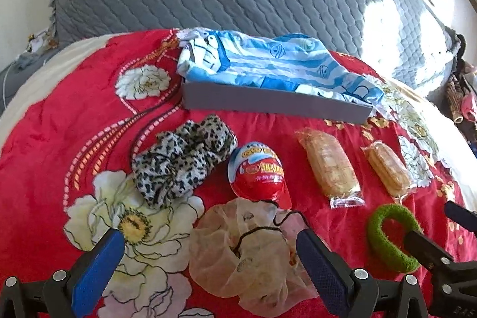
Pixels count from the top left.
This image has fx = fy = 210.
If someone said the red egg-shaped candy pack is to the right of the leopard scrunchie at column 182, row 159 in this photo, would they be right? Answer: yes
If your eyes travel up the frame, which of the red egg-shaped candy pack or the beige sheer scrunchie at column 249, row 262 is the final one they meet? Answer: the red egg-shaped candy pack
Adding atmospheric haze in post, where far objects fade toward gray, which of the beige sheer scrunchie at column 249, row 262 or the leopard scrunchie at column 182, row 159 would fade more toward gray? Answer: the leopard scrunchie
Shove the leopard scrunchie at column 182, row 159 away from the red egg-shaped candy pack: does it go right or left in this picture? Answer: left
